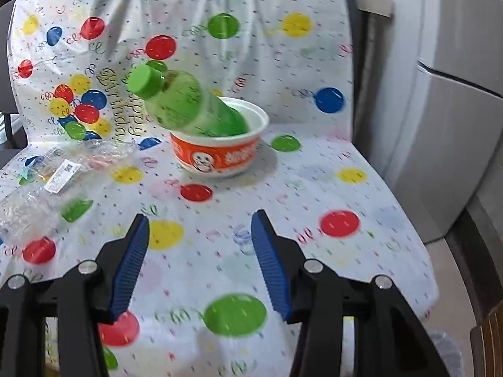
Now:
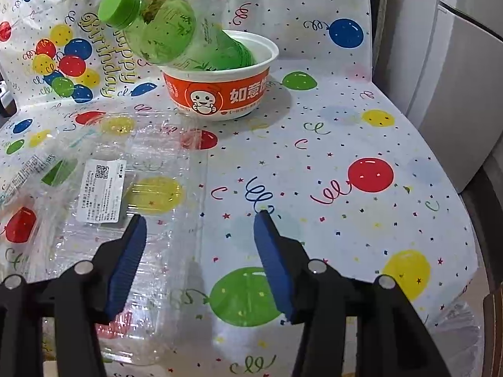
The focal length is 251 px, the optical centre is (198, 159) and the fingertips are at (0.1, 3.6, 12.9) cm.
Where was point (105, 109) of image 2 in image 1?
[114, 157]
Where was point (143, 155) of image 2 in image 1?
[149, 202]
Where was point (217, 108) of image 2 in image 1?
[214, 167]
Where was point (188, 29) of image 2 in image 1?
[194, 98]
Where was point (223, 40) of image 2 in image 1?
[223, 109]
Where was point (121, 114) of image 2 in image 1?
[130, 164]
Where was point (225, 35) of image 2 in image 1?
[224, 104]
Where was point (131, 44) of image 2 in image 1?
[145, 105]
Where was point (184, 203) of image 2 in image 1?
[183, 242]
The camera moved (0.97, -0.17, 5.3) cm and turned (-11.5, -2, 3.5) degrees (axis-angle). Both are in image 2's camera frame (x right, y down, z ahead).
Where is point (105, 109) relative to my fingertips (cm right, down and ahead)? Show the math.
In image 1: (114, 157)
Lens distortion: too large to triangulate
Depth by eye ≈ 33.3 cm
Right of the camera ≈ -13.3 cm
Down from the camera ≈ -7.1 cm
From the fingertips = (right, down, depth) - fingertips = (-13.3, -7.1, 33.3) - (0.1, 3.6, 12.9) = (-13.4, -10.7, 20.4) cm
Is that point where the fingertips would close? no
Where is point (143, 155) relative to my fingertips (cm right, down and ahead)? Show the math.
In image 1: (149, 202)
Lens distortion: small
With the camera's turn undone = (149, 202) rotated by (11.5, 2, -3.5) degrees = (160, 154)
Shift in x = 160 - 143 = 17 px
Pixels from centre = 160 - 198 = -38 px
Depth = (focal length * move right - pixels from centre * move ahead) / shift = (251 * 0.97 - (-38) * 5.3) / 17 = (243.47 - (-201.4)) / 17 = 444.87 / 17 = 26.2 cm
Right of the camera ≈ -5.9 cm
Down from the camera ≈ -0.4 cm
From the fingertips = (right, down, depth) - fingertips = (-5.9, -0.4, 26.2) - (0.1, 3.6, 12.9) = (-6.0, -4.0, 13.3) cm
Is that point where the fingertips would close? no
